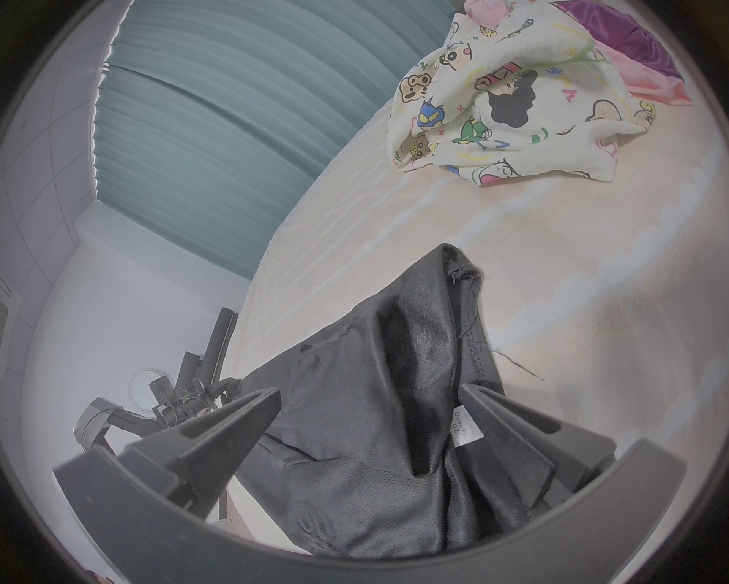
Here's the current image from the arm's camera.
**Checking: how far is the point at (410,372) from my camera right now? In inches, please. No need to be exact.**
roughly 5 in

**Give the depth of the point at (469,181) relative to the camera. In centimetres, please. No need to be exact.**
roughly 15 cm

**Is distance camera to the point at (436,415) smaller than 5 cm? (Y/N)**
N

